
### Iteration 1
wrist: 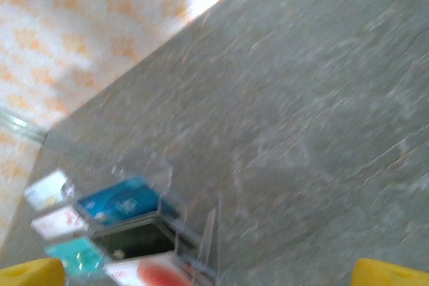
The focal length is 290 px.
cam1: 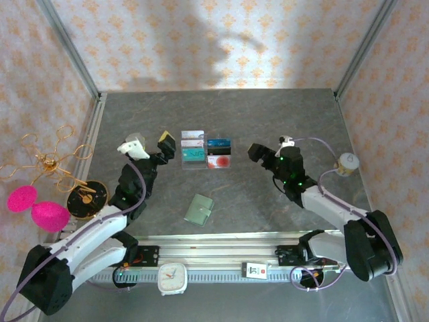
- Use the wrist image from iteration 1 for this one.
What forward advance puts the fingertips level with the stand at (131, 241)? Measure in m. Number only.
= 0.121

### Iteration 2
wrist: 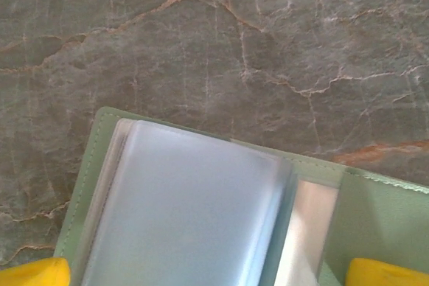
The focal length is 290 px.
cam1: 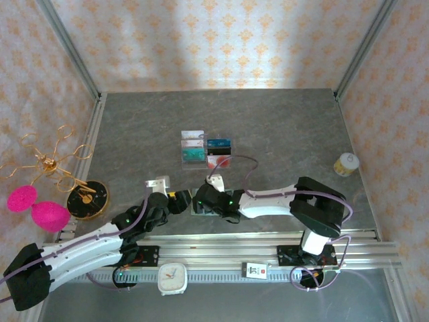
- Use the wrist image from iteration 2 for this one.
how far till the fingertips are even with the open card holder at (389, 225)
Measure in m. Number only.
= 0.013

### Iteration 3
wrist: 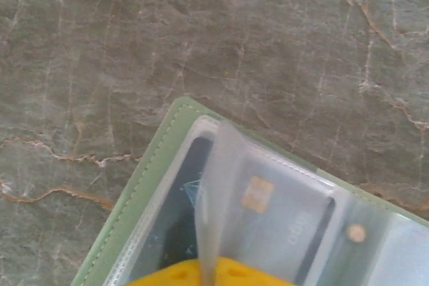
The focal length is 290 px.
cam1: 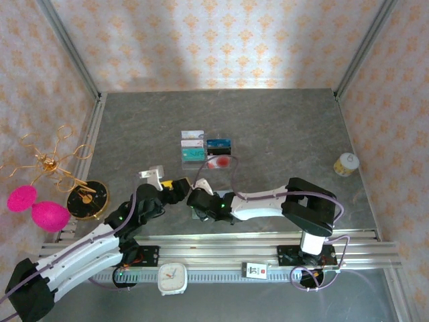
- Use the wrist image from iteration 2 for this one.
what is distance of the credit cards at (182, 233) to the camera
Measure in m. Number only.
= 0.099
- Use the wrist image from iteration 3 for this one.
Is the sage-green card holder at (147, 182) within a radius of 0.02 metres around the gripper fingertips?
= nope
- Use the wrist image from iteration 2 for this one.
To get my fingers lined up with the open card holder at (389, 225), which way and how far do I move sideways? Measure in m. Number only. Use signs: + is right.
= 0.064
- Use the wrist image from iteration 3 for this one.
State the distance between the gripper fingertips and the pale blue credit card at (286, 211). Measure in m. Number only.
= 0.035
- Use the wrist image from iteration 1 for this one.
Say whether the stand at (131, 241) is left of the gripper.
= yep
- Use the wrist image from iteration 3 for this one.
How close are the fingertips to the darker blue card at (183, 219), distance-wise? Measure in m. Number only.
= 0.023
